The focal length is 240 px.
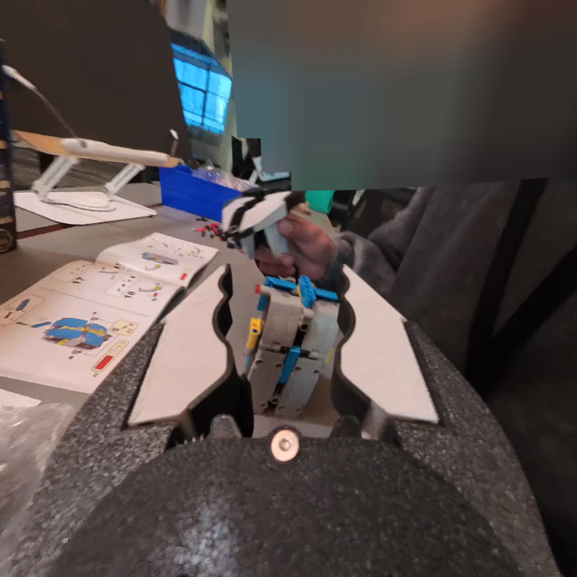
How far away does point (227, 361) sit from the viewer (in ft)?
0.245

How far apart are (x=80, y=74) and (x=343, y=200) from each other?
3.560 meters

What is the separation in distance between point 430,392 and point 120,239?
51.1 centimetres

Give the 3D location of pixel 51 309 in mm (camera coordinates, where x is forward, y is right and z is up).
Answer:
(242, -237, -21)

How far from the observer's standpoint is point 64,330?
8.98 inches

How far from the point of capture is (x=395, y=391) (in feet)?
0.219

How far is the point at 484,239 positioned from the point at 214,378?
0.311 metres

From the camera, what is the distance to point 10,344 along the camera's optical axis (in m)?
0.202

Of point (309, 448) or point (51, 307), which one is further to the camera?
point (51, 307)

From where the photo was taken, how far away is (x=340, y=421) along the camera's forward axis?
0.060 meters

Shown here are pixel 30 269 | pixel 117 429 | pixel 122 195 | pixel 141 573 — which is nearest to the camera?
pixel 141 573

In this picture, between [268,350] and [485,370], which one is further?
[485,370]

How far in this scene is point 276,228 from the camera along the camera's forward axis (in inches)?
9.88

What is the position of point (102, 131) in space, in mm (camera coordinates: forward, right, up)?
(410, -315, 265)

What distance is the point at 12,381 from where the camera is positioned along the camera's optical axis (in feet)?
0.595

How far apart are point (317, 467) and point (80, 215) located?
0.605 m

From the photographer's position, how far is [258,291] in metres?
0.189
